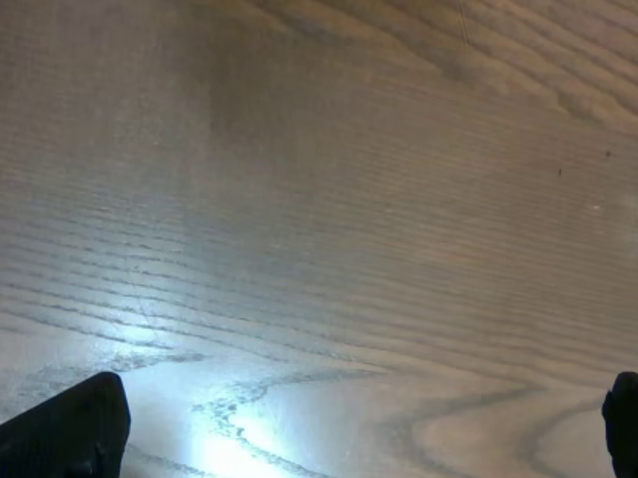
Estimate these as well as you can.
Query: Report the depth value at the spot at column 105, row 146. (Unit: cm) Return JSON.
Result: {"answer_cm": 26}
Query: Tell me the distance from the camera to the spot at column 486, row 83. (Unit: cm) Return JSON.
Result: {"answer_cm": 29}
Query: How much is the distance from the spot at column 105, row 146 to the spot at column 106, row 411 (cm)? Return JSON.
Result: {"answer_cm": 19}
Query: Is the spot at column 446, row 175 farther from the camera than the spot at column 199, row 13, or is it the other way around? Return JSON.
Result: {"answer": "spot at column 446, row 175"}
Query: Do you think the spot at column 106, row 411 or the spot at column 437, row 0 is closer to the camera? Return JSON.
Result: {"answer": "spot at column 106, row 411"}
Query: From where this photo was taken, how far away is the spot at column 495, row 20 (cm)? Return JSON.
Result: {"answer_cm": 28}
